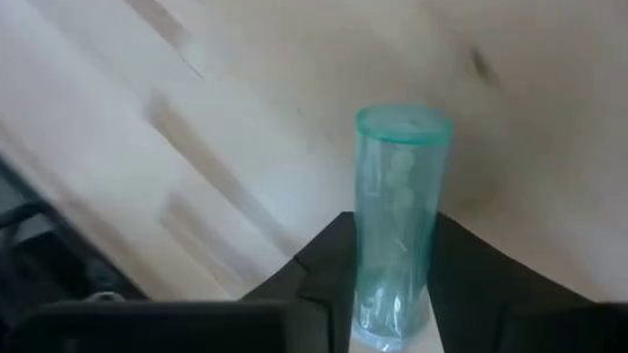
> The gripper tips — how far from the translucent teal-green cylindrical pill bottle? Report lengths in metres. Just the number.
0.016
